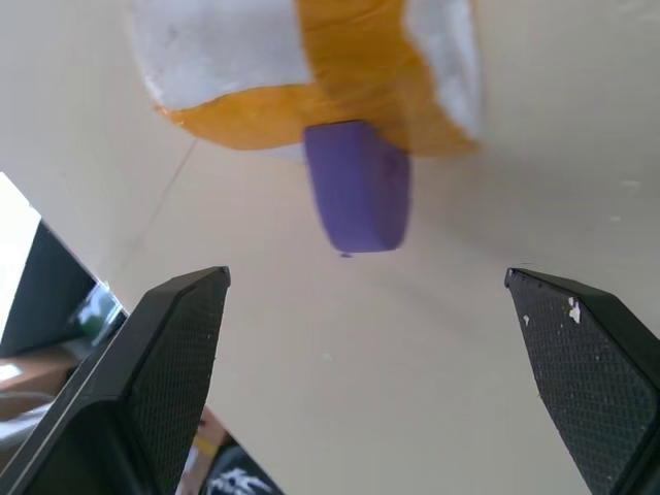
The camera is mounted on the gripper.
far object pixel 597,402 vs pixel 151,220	pixel 151,220
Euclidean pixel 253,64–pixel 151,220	28 centimetres
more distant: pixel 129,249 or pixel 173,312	pixel 129,249
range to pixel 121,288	39 centimetres
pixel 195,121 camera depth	14 centimetres
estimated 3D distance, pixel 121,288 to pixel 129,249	4 centimetres
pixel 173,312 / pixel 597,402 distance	7 centimetres
